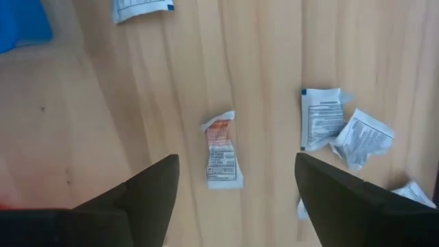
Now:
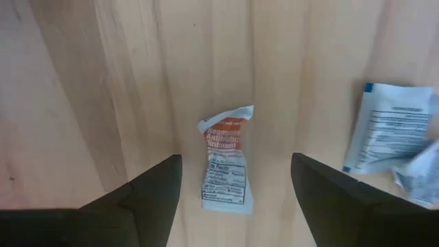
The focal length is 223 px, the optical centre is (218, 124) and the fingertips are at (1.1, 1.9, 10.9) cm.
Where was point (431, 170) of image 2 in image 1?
[352, 140]
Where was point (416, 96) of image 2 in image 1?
[331, 94]
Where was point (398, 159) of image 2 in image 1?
[332, 136]
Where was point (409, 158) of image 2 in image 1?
[339, 135]
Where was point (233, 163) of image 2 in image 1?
[226, 150]
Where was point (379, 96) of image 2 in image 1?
[311, 96]
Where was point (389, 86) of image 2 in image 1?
[315, 90]
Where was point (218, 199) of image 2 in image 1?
[218, 178]
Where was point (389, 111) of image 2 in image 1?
[318, 105]
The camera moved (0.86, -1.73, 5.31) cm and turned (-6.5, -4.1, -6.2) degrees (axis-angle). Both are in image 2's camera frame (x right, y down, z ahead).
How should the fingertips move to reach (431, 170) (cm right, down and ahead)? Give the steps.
In image 1: (352, 140)
Lens distortion: small
Without the rotation = (352, 140) rotated by (6.5, 4.1, 6.2) degrees = (373, 131)
Disparity in x = 373 − 431 = -58 px
Pixels from centre = 373 − 218 = 155 px
Depth = (focal length × move right − pixels from centre × move ahead) / disparity = (223 × 0.86 − 155 × 5.31) / (-58) = (191.78 − 823.05) / (-58) = -631.27 / (-58) = 10.9 cm
Right of the camera = (x − centre x) × depth / focal length = (431 − 218) × 10.9 / 223 = 10.4 cm
Down from the camera = (y − centre y) × depth / focal length = (170 − 124) × 10.9 / 223 = 2.2 cm
Offset = (right, down, depth) − fingertips = (10.4, 2.2, 10.9) − (1.1, 1.9, 10.9) = (9.3, 0.3, 0.0) cm
Between the fingers? no
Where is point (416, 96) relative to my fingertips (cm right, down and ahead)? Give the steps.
In image 1: (331, 94)
Lens distortion: small
Without the rotation = (331, 94) rotated by (6.5, 4.1, 6.2) degrees = (359, 80)
Disparity in x = 359 − 416 = -57 px
Pixels from centre = 359 − 218 = 141 px
Depth = (focal length × move right − pixels from centre × move ahead) / disparity = (223 × 0.86 − 141 × 5.31) / (-57) = (191.78 − 748.71) / (-57) = -556.93 / (-57) = 9.8 cm
Right of the camera = (x − centre x) × depth / focal length = (416 − 218) × 9.8 / 223 = 8.7 cm
Down from the camera = (y − centre y) × depth / focal length = (96 − 124) × 9.8 / 223 = -1.2 cm
Offset = (right, down, depth) − fingertips = (8.7, -1.2, 9.8) − (1.1, 1.9, 10.9) = (7.6, -3.1, -1.1) cm
Between the fingers? no
